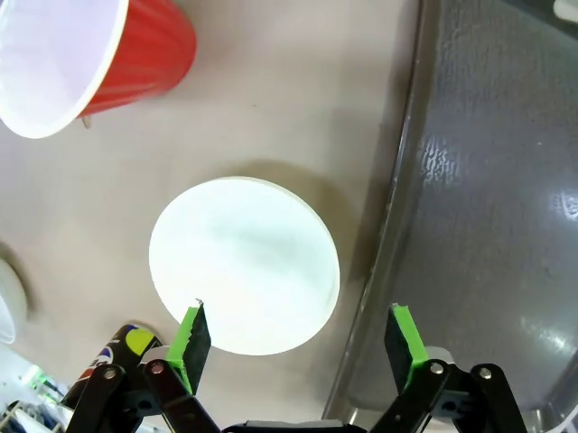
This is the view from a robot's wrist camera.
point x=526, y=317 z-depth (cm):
21.4
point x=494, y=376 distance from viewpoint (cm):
9.0
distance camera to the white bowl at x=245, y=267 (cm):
17.6
